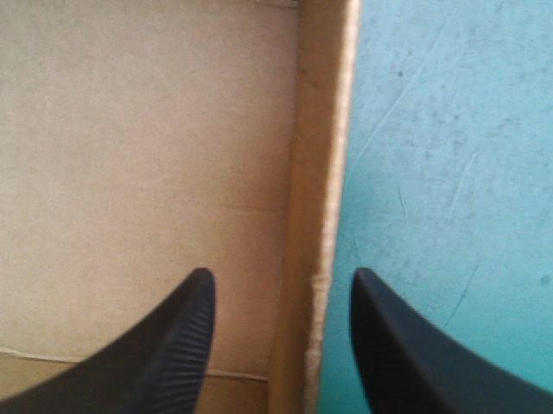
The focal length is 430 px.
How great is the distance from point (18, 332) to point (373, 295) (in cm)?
18.9

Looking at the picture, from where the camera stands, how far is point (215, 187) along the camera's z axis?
196mm

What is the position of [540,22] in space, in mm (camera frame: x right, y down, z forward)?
(111, -69, 180)

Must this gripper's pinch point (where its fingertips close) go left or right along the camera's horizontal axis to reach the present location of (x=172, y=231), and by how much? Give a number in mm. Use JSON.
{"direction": "left", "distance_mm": 50}

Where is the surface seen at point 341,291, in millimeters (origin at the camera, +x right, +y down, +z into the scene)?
(31, 50, 204)

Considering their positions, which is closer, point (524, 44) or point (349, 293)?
point (349, 293)

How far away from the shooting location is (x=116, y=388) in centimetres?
6.5

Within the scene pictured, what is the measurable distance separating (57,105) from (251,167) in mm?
91

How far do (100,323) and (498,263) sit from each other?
0.190 metres

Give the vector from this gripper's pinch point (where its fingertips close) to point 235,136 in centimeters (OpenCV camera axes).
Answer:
(-2.0, -5.5, 7.0)

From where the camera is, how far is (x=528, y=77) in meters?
0.184

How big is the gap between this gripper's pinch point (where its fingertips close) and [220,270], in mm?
85

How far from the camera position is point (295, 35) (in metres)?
0.185

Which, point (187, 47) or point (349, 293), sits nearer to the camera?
point (349, 293)

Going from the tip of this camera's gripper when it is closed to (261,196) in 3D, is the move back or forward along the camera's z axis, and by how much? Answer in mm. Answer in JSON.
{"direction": "forward", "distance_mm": 74}

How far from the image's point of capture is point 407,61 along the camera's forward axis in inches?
7.30

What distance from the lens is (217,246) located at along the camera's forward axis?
20.1 cm

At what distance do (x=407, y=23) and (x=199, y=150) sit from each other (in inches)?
4.16

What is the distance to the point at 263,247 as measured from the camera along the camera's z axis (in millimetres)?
201

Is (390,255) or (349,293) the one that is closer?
(349,293)

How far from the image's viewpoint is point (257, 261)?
0.662ft

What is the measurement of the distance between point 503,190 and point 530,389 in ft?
0.477

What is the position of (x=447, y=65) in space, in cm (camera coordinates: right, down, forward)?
(7.4, -5.2, 18.5)

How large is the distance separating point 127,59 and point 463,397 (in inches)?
7.00

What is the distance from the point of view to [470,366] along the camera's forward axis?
7.4 centimetres
